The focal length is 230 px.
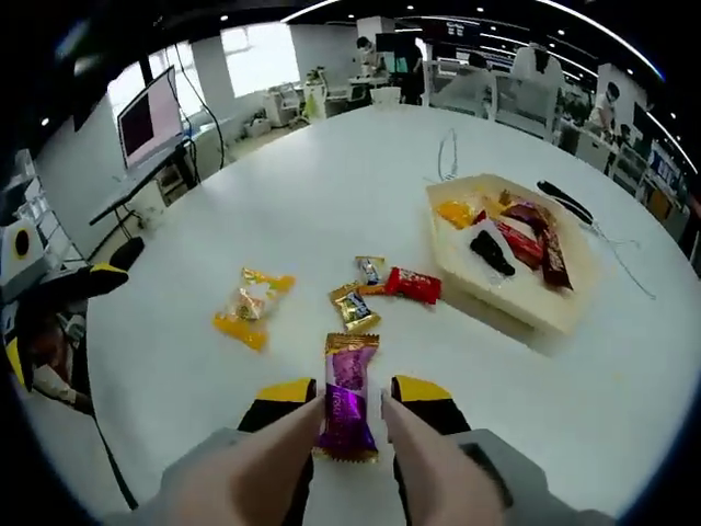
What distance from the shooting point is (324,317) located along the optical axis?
0.180 m

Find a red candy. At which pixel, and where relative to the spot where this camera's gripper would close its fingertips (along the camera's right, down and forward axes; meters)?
(413, 286), offset (0.034, -0.043, 0.048)

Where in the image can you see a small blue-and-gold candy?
(370,272)

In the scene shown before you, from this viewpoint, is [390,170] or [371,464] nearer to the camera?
[371,464]

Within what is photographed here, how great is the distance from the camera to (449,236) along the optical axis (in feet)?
0.692

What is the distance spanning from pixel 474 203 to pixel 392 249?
0.108 m

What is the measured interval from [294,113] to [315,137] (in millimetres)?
4192

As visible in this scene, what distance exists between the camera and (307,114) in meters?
3.222

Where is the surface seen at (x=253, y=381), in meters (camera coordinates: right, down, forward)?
(-0.076, 0.083, 0.148)

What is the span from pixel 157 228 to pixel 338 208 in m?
0.379

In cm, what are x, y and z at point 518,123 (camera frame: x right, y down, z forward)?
(110.3, -99.4, 101.9)

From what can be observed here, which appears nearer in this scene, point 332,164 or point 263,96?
point 332,164

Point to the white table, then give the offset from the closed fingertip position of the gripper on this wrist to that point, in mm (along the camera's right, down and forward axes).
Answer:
(329, 187), offset (-47, -173, 184)

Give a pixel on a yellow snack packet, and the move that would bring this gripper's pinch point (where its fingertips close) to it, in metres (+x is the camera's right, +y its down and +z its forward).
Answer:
[251, 307], offset (-0.096, -0.026, 0.047)

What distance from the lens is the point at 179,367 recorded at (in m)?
0.154

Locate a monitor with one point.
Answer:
(148, 115)

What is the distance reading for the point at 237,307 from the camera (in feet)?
0.583

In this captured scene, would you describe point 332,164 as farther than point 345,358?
Yes

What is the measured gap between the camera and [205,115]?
2918 mm

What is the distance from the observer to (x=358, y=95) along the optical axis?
8.725 feet

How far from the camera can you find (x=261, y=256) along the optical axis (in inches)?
9.23

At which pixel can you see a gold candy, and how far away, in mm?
[354,309], 173 mm

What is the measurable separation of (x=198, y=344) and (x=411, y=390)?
0.186 metres
